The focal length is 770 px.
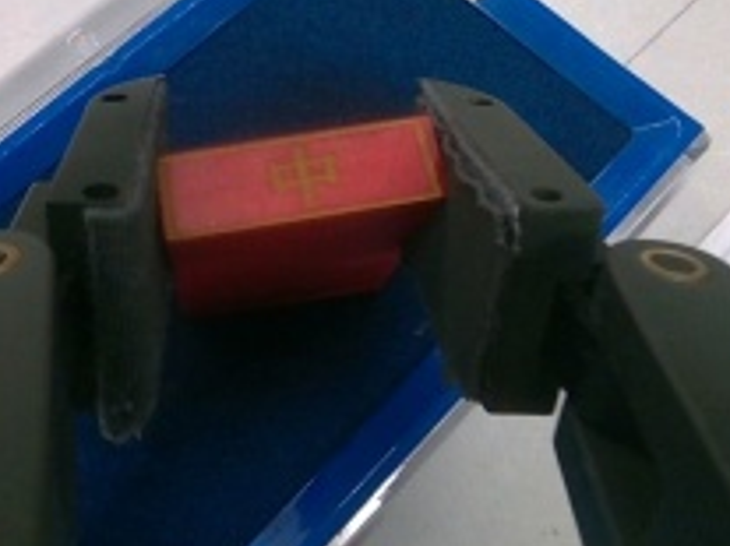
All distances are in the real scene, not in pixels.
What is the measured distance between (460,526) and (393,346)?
0.033 m

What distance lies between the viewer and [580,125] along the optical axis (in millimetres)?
140

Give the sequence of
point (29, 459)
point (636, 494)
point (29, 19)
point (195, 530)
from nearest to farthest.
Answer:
point (29, 459) → point (636, 494) → point (195, 530) → point (29, 19)

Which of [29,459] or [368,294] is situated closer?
[29,459]

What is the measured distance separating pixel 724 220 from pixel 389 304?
71 millimetres

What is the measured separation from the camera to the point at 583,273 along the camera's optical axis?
0.278 ft

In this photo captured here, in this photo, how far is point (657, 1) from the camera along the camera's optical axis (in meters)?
0.168

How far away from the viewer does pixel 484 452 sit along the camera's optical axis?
0.136 meters

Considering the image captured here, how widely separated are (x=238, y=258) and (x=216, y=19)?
0.058 metres

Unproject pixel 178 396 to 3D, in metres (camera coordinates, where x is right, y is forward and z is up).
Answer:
(-0.029, 0.116, -0.019)

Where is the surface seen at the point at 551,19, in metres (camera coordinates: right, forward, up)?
(0.033, 0.144, 0.046)

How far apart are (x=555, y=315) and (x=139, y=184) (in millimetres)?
47

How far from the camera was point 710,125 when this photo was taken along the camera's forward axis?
0.530 ft

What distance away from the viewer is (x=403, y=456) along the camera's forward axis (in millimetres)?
119

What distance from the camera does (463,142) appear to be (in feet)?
0.304

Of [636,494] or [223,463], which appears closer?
[636,494]

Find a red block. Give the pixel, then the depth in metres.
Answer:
(301, 220), 0.093 metres

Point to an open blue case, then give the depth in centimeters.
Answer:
(527, 61), 14.3 centimeters

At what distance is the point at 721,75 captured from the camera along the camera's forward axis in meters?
0.165
